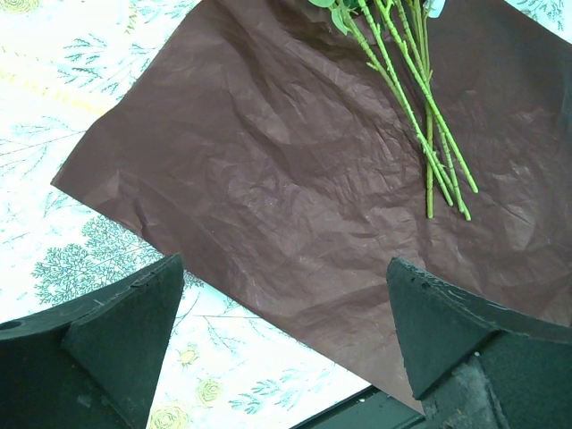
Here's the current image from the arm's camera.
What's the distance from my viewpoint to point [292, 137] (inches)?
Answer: 14.5 in
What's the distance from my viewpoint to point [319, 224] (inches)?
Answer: 14.2 in
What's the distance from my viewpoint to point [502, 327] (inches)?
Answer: 2.9 in
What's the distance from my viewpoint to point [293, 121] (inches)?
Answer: 14.6 in
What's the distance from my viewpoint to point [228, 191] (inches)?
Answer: 13.4 in
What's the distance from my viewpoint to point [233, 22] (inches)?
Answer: 14.4 in
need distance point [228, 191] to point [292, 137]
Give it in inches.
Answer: 3.6 in
